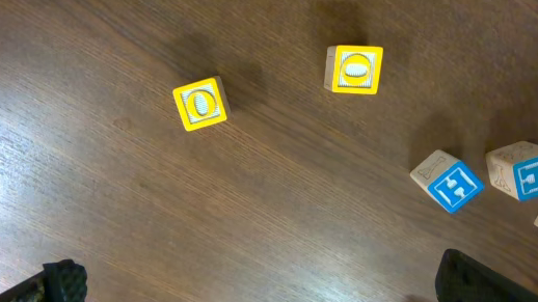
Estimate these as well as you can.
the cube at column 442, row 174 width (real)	1.6 in
